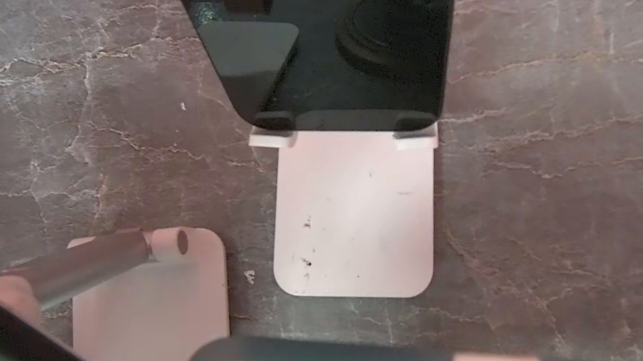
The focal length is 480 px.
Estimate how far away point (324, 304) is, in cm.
20.2
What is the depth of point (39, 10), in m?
0.23
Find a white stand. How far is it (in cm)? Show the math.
Pixel: (355, 178)
Opposite edges: (276, 214), (433, 210)
Span in pixels = sqrt((433 - 276)^2 + (214 - 210)^2) = 157 px
Actual span ≈ 6.6 cm
Distance = focal length * actual span / span in pixels = 480 * 6.6 / 157 = 20.2 cm
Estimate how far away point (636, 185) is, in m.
0.20
